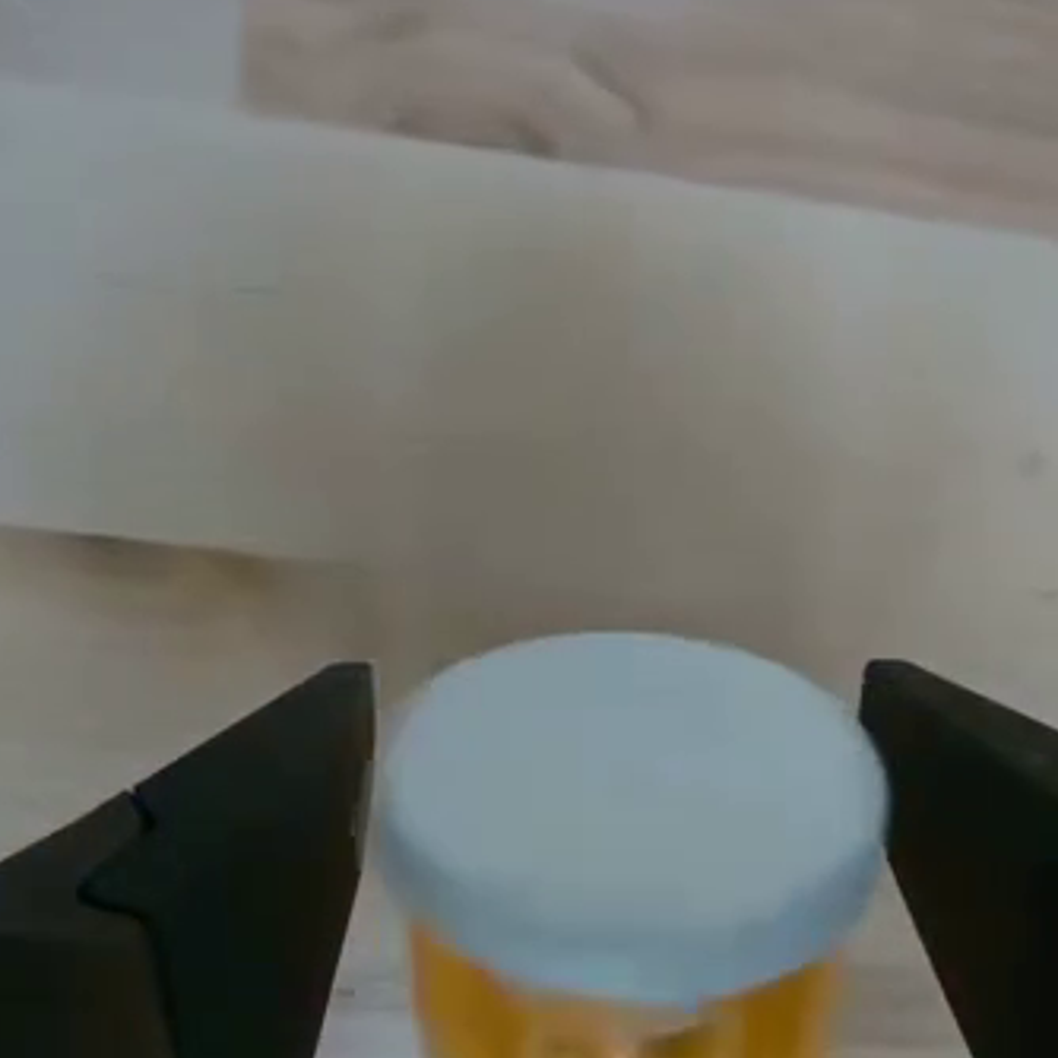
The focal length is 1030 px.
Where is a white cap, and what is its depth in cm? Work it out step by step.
Position in the image: (635, 783)
Edge pixels: (382, 783), (878, 849)
Span in pixels = sqrt((878 - 382)^2 + (849 - 783)^2) = 500 px
True span: about 4.4 cm
Depth = focal length * true span / span in pixels = 1030 * 4.4 / 500 = 9.1 cm
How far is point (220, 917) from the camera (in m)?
0.065
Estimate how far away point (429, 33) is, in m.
0.099
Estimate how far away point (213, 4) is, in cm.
9.7
